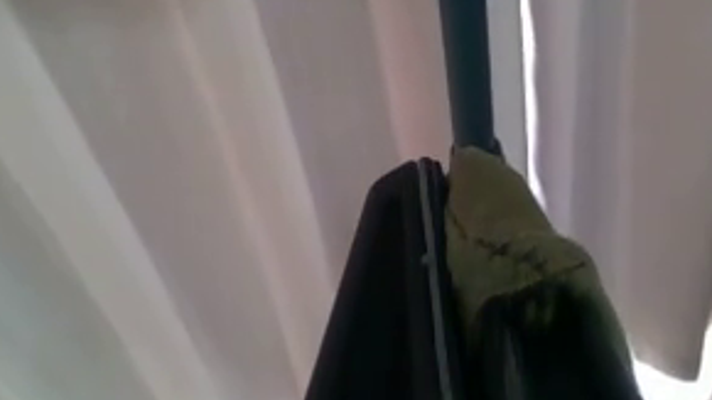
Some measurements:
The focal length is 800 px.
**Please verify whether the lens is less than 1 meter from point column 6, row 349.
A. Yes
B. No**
A

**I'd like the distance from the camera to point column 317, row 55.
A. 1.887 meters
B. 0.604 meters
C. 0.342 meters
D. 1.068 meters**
B

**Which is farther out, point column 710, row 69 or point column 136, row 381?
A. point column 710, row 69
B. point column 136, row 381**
B

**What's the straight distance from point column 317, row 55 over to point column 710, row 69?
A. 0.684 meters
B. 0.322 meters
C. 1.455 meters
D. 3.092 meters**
B

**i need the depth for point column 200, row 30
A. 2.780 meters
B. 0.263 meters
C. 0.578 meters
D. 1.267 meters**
C

